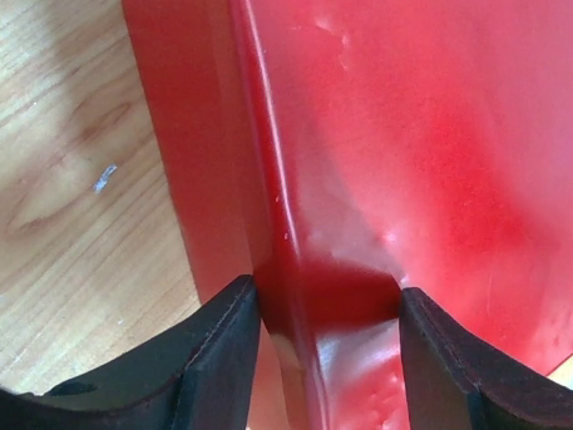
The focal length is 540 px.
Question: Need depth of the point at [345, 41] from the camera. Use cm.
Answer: I'd estimate 12.0 centimeters.

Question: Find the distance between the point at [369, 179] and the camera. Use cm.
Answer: Roughly 13.2 centimeters.

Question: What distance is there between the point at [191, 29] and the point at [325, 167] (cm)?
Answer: roughly 4.4 centimeters

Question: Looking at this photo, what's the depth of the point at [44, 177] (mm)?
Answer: About 156 millimeters.

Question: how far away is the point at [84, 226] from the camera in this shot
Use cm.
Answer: Close to 16.6 centimeters.

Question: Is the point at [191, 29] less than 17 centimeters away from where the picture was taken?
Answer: yes

